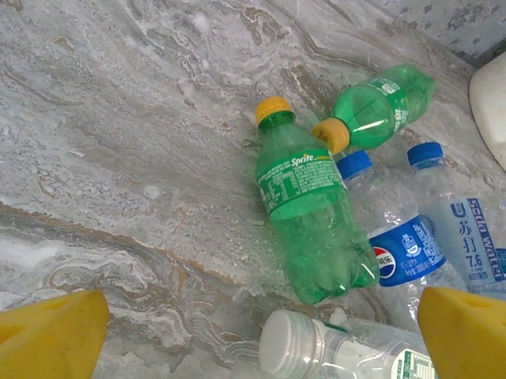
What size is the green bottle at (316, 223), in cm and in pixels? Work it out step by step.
Real size ≈ 15.7 cm
Edge pixels: (272, 97), (341, 294)
Size in the image = √((341 - 272)² + (294 - 97)²) = 209 px
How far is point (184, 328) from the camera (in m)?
0.200
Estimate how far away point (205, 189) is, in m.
0.236
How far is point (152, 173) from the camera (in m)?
0.222
